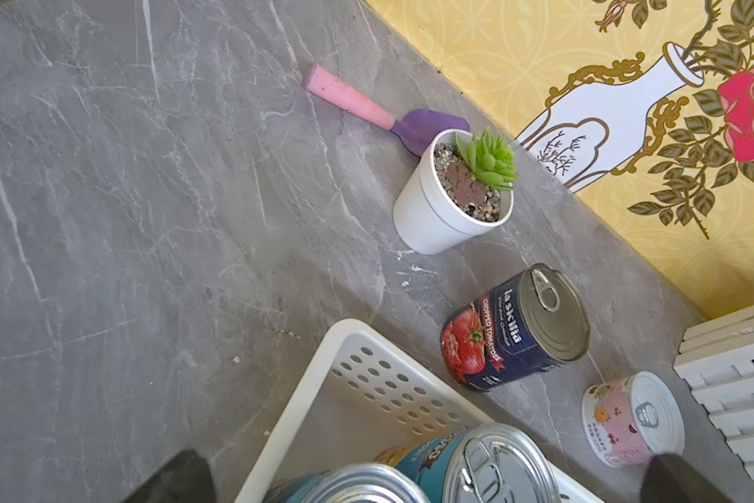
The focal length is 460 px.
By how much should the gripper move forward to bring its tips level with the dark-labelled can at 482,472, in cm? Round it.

10

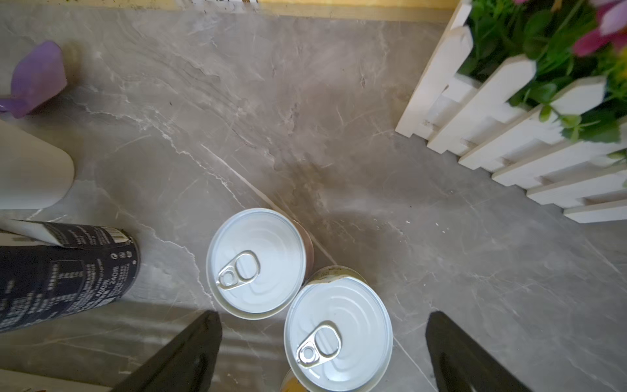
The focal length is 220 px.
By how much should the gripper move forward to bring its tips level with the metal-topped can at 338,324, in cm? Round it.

4

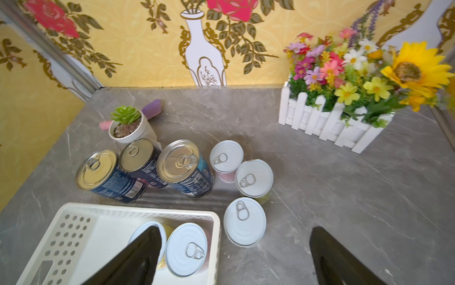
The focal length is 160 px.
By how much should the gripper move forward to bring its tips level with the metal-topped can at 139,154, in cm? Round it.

22

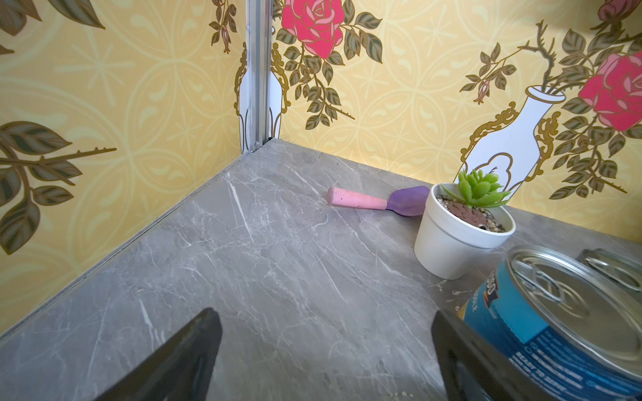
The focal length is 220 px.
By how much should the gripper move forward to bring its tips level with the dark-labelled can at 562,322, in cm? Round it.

2

